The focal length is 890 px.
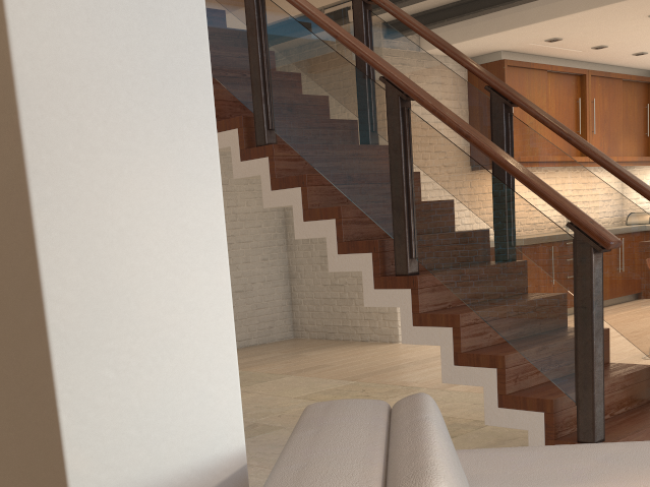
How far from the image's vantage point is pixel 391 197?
462 cm

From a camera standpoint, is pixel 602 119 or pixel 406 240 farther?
pixel 602 119

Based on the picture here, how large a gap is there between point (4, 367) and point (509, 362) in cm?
287

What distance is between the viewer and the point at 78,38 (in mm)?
1718

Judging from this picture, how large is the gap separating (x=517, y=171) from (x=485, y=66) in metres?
5.80

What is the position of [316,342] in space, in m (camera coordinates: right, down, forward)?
(-0.09, 1.05, 9.50)

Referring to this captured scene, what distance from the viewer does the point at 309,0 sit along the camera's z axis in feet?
20.5

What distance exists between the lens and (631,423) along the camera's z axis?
13.8 feet

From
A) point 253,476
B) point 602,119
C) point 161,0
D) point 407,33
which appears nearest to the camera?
point 161,0

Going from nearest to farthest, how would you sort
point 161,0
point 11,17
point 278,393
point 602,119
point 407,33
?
point 11,17, point 161,0, point 278,393, point 407,33, point 602,119

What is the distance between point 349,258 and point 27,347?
3.23 meters

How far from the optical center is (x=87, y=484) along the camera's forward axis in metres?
1.66

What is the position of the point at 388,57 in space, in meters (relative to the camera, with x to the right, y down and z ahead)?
(0.39, -1.13, 5.81)

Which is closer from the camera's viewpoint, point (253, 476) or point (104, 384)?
point (104, 384)

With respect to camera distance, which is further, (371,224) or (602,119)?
(602,119)

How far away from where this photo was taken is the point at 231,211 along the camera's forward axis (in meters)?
9.46

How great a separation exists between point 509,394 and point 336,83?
189cm

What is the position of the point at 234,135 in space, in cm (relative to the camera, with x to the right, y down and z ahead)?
(-54, -62, 544)

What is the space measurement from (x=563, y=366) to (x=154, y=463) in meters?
2.66

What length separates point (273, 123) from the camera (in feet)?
17.3

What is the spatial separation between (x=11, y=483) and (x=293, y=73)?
11.9 feet

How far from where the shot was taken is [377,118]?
4.71 m

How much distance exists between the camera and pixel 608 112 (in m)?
11.1
